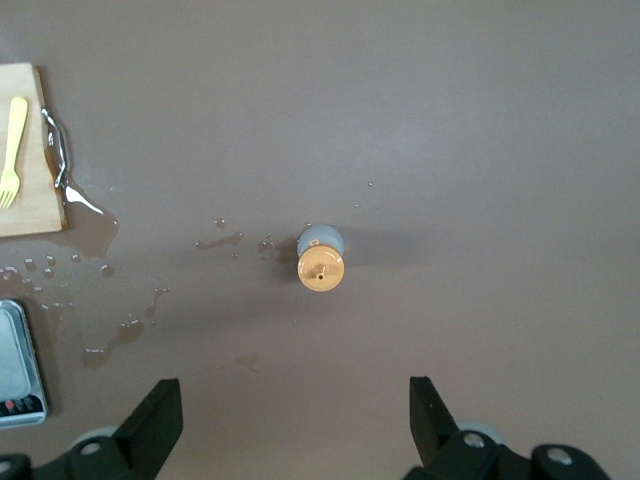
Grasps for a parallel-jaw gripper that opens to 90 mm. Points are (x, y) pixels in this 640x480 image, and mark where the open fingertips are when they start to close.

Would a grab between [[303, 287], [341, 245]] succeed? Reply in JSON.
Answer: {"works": true}

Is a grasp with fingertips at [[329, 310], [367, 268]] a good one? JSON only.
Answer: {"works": false, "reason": "misses"}

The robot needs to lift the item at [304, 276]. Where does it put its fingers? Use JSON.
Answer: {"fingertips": [[290, 265], [352, 264]]}

